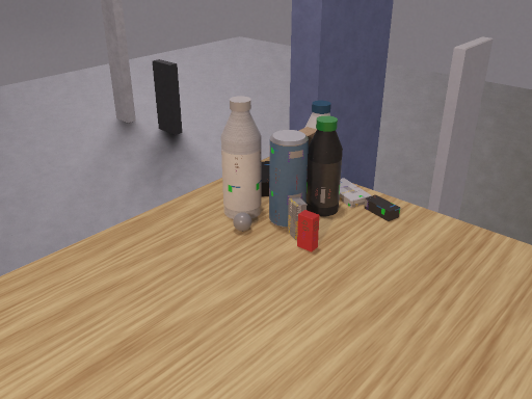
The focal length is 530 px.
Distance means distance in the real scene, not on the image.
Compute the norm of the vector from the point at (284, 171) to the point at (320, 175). Approx. 70 mm.
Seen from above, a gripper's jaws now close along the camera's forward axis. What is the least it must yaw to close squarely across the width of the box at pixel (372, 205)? Approx. 55°.
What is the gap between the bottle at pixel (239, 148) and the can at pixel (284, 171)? Approx. 18 mm.
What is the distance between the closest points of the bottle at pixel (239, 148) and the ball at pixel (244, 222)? Approx. 15 mm.
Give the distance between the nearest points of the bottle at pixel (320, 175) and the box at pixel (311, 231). Approx. 77 mm.
